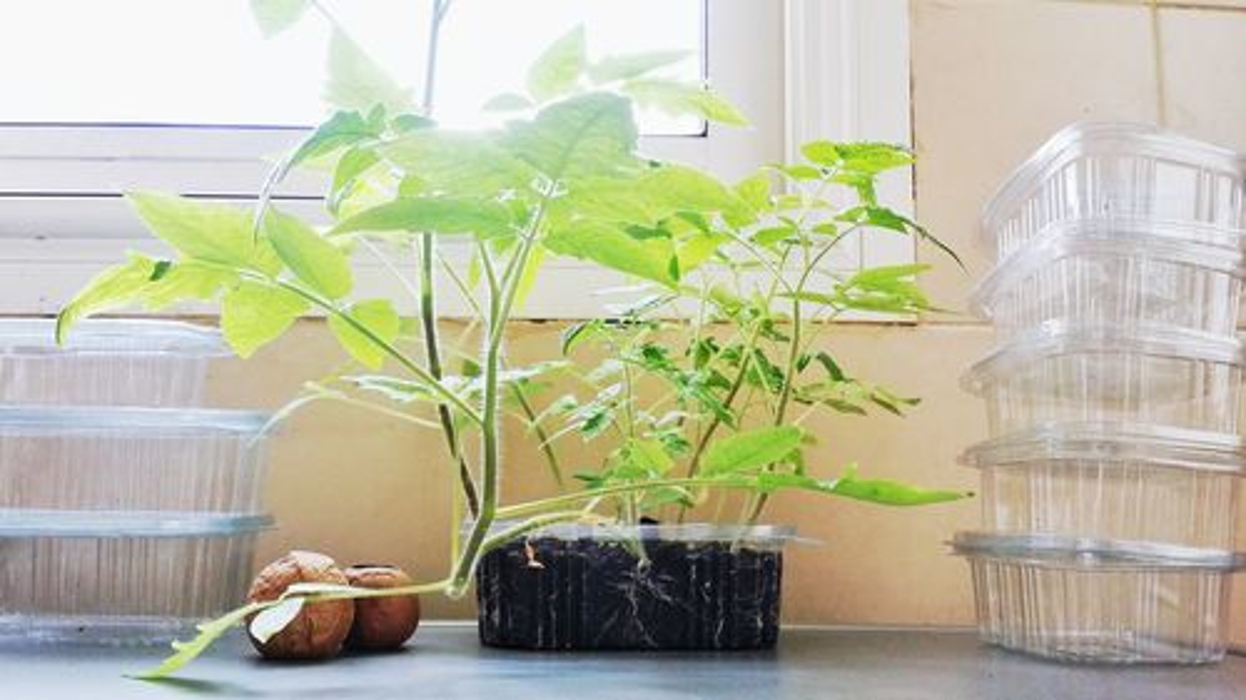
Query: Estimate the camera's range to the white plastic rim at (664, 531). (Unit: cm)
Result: 83.6
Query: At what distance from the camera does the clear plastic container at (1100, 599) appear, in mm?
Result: 823
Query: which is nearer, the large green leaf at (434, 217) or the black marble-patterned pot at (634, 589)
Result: large green leaf
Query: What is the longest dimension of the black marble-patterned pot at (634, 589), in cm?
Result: 12.1
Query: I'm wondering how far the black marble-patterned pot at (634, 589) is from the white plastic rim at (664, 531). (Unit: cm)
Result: 2.5
